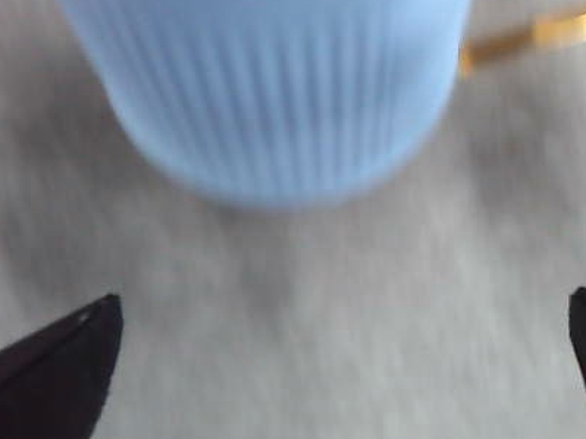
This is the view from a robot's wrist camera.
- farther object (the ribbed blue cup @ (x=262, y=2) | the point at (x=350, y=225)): the point at (x=350, y=225)
